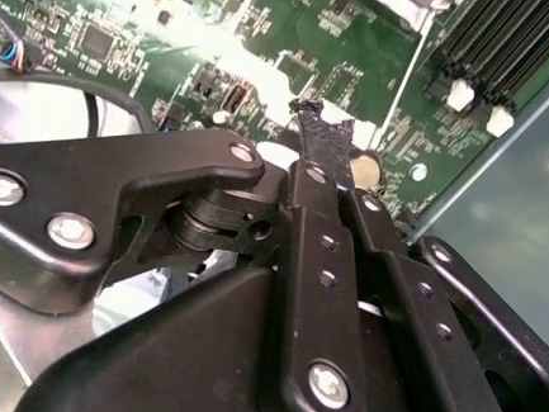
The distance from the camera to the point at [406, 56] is 19.6 centimetres.
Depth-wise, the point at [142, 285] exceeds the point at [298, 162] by 3.7 centimetres.
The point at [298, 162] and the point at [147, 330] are 7.1 centimetres apart.
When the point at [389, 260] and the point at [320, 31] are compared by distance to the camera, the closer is the point at [389, 260].
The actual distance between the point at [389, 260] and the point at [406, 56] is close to 12.1 centimetres.
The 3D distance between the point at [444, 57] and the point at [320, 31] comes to 4.9 centimetres.
